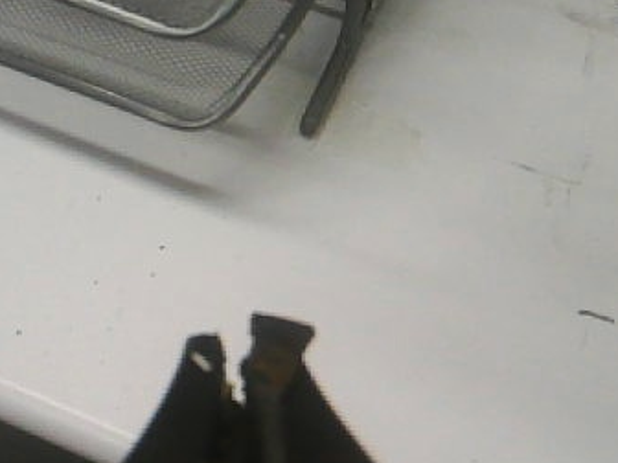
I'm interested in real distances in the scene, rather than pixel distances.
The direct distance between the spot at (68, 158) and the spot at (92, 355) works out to 10.6 cm.
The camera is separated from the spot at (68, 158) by 42.7 cm.
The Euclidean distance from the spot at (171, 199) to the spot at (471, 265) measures 13.9 cm.
